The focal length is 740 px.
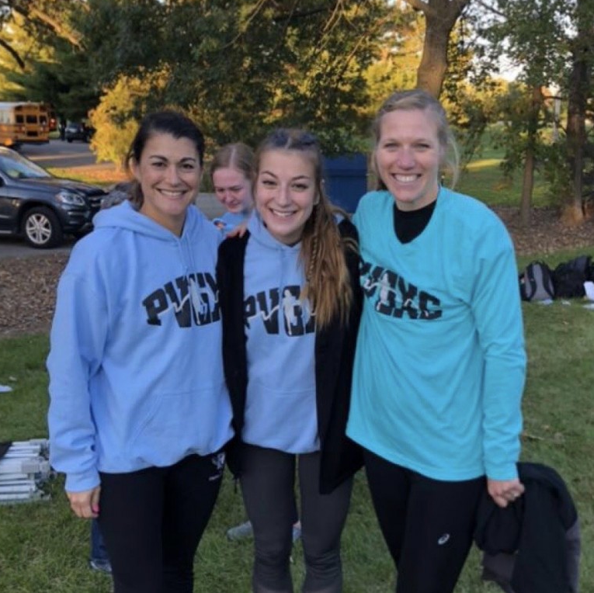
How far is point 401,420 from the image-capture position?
2215mm

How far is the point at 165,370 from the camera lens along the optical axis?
221 cm

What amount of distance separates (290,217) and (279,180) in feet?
0.40

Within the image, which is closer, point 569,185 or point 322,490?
point 322,490

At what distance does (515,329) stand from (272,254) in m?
0.78

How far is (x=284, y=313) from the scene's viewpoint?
232 centimetres

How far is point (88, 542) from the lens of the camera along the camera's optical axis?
3589 millimetres

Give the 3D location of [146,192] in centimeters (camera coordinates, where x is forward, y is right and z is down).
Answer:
(230, -47, -32)

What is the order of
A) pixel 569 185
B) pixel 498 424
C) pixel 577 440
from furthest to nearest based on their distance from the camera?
pixel 569 185 → pixel 577 440 → pixel 498 424

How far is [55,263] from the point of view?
11.4 m

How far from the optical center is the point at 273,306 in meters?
2.32

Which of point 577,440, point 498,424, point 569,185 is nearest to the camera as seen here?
point 498,424

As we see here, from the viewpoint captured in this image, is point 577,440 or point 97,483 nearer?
point 97,483

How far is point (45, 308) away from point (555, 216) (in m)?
12.0

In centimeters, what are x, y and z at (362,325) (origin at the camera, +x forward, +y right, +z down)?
(234, 21, 9)

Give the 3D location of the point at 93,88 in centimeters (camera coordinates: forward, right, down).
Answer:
(1349, -371, -380)

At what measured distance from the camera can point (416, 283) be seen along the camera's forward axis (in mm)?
2117

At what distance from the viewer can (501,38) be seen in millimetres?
10814

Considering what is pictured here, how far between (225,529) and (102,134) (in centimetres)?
2660

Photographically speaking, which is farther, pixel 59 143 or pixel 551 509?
pixel 59 143

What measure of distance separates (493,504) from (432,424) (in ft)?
0.97

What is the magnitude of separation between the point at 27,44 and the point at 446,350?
2009 inches

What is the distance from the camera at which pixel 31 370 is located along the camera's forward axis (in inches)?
248
